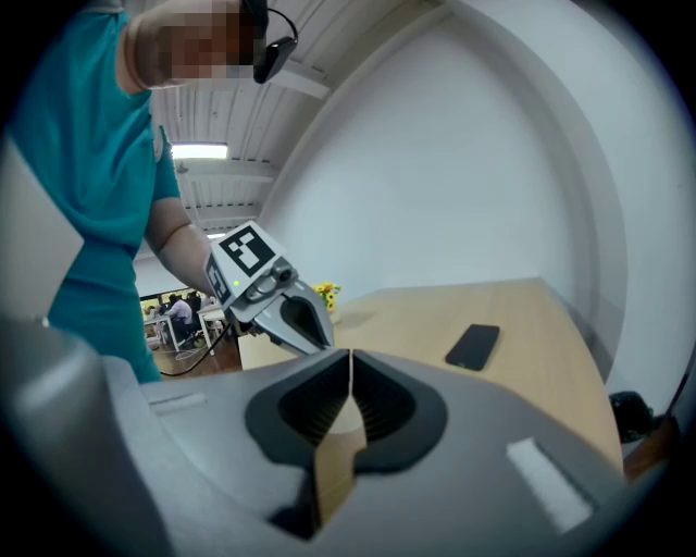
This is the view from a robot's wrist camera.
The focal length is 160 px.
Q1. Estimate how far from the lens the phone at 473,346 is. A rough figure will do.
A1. I'd estimate 26cm.

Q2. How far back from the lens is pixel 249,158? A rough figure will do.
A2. About 196cm.

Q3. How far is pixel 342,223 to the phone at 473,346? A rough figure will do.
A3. They're about 135cm apart.

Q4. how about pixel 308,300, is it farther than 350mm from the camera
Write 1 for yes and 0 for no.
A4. 0

